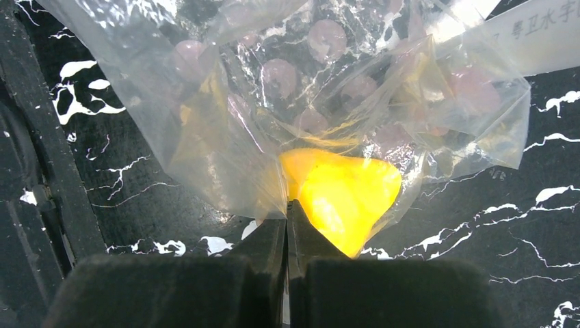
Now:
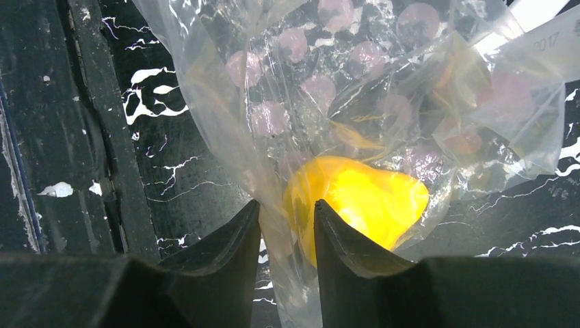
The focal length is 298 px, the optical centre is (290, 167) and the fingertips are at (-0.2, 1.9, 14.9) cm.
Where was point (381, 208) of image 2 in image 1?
[355, 200]
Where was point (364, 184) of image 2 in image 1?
[337, 178]
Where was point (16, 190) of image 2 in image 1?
out of view
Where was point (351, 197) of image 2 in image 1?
[324, 194]
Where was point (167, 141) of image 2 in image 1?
[109, 142]
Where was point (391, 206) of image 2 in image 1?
[364, 196]
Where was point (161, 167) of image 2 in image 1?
[105, 170]
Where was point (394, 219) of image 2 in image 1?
[368, 209]
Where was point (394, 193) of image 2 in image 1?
[367, 183]
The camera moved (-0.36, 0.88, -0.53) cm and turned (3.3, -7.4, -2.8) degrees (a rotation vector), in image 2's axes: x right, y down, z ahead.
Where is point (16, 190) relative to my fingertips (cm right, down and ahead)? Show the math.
Same point in image 1: out of view, so can't triangulate
Depth by eye: about 24.2 cm
Right of the camera: about -22.6 cm
Down from the camera: about 2.0 cm
Offset = (right, down, depth) - fingertips = (-22.6, 2.0, 24.2) - (-0.2, 1.9, 14.9) = (-22.4, 0.1, 9.3) cm
Between the fingers? no
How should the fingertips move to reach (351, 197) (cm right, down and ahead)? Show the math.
Same point in image 1: (324, 194)
Lens distortion: small
With the camera's turn undone = (324, 194) rotated by (-3.3, 7.4, 2.8) degrees = (362, 215)
Parallax in y = 215 - 197 = 18 px
Pixels from centre = 215 - 167 = 48 px
Depth = (focal length * move down - pixels from centre * move ahead) / parallax = (298 * 0.88 - 48 * (-0.53)) / 18 = (262.24 - (-25.44)) / 18 = 287.68 / 18 = 16.0 cm
Right of the camera = (x - centre x) * depth / focal length = (351 - 290) * 16.0 / 298 = 3.3 cm
Down from the camera = (y - centre y) * depth / focal length = (197 - 167) * 16.0 / 298 = 1.6 cm
Offset = (right, down, depth) - fingertips = (3.3, 1.6, 16.0) - (-0.2, 1.9, 14.9) = (3.5, -0.3, 1.1) cm
Between the fingers? maybe
